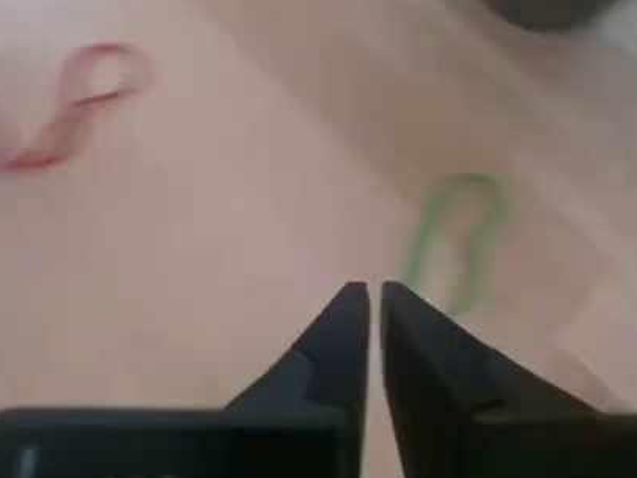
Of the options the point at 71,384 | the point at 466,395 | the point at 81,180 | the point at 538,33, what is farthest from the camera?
the point at 538,33

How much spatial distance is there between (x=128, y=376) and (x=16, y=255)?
75mm

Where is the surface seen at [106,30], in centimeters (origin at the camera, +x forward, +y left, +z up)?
(25.5, 10.7, 10.5)

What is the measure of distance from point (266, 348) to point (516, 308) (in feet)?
0.363

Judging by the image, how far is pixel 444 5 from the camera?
10.31 inches

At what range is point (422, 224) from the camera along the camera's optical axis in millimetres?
234

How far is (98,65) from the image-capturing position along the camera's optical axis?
0.821 feet

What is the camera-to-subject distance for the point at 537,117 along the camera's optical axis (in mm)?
248

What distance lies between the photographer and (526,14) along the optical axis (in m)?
0.250

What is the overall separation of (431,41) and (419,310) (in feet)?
0.670

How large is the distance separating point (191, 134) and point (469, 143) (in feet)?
0.436

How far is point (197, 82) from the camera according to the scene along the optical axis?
0.249 metres

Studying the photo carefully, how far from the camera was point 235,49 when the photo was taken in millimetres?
254

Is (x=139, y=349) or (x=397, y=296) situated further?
(x=139, y=349)

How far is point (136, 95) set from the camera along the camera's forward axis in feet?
0.809

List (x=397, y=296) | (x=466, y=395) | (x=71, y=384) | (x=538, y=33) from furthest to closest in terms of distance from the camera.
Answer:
1. (x=538, y=33)
2. (x=71, y=384)
3. (x=397, y=296)
4. (x=466, y=395)

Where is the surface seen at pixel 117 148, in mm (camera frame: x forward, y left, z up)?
(240, 95, 43)

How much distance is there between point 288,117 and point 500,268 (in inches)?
4.77

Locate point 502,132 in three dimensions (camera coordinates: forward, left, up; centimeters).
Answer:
(24.5, -8.9, 5.1)

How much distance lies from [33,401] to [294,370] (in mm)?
191

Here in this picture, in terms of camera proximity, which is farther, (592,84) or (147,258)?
(592,84)

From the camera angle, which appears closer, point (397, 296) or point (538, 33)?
point (397, 296)

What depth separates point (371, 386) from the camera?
0.216 meters
